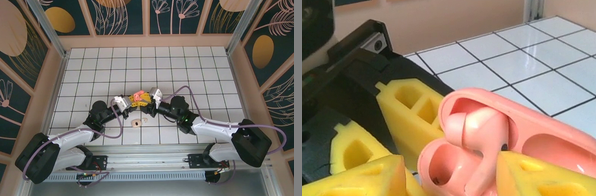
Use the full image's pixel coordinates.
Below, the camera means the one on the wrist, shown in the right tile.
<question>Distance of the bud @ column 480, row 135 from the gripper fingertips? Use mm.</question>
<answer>Approximately 15 millimeters</answer>
